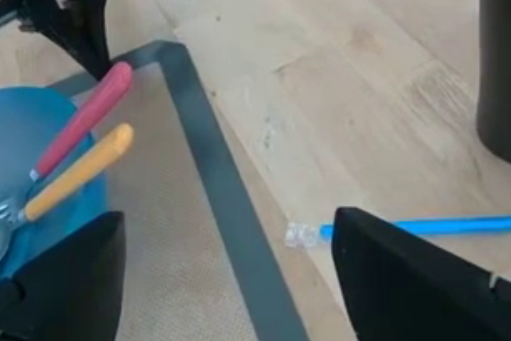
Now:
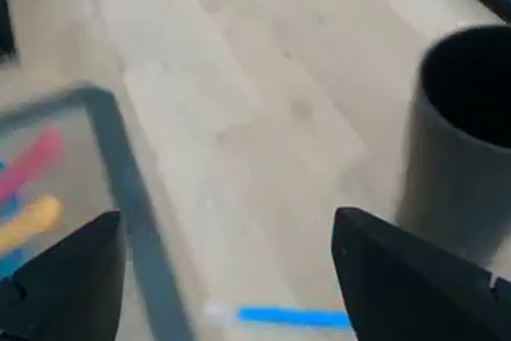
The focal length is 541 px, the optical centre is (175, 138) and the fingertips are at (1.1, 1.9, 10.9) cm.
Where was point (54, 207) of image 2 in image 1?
[127, 133]
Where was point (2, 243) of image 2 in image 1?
[78, 178]
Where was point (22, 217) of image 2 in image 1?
[97, 149]
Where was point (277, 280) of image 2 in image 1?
[353, 196]
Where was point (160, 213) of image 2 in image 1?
[229, 146]
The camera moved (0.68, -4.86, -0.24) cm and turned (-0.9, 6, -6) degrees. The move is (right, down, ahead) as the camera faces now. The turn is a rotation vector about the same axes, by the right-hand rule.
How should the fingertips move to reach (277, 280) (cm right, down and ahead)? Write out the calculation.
Same point in image 1: (353, 196)
Lens distortion: small
Without the rotation = (353, 196) rotated by (0.9, -6, 6) degrees = (286, 201)
Parallax in y = 201 - 280 = -79 px
Pixels from centre = 201 - 138 = 63 px
Depth = (focal length * move down - pixels from centre * move ahead) / parallax = (541 * (-4.86) - 63 * (-0.24)) / (-79) = (-2629.26 - (-15.12)) / (-79) = -2614.14 / (-79) = 33.1 cm
Right of the camera = (x - centre x) * depth / focal length = (277 - 175) * 33.1 / 541 = 6.2 cm
Down from the camera = (y - centre y) * depth / focal length = (280 - 138) * 33.1 / 541 = 8.7 cm
From the fingertips = (right, down, depth) - fingertips = (6.2, 8.7, 33.1) - (1.1, 1.9, 10.9) = (5.1, 6.8, 22.2) cm
Between the fingers? no
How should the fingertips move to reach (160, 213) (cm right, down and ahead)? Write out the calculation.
Same point in image 1: (229, 146)
Lens distortion: small
Without the rotation = (229, 146) rotated by (0.9, -6, 6) degrees = (172, 140)
Parallax in y = 140 - 213 = -73 px
Pixels from centre = 140 - 138 = 2 px
Depth = (focal length * move down - pixels from centre * move ahead) / parallax = (541 * (-4.86) - 2 * (-0.24)) / (-73) = (-2629.26 - (-0.48)) / (-73) = -2628.78 / (-73) = 36.0 cm
Right of the camera = (x - centre x) * depth / focal length = (160 - 175) * 36.0 / 541 = -1.0 cm
Down from the camera = (y - centre y) * depth / focal length = (213 - 138) * 36.0 / 541 = 5.0 cm
From the fingertips = (right, down, depth) - fingertips = (-1.0, 5.0, 36.0) - (1.1, 1.9, 10.9) = (-2.1, 3.1, 25.1) cm
Between the fingers? no
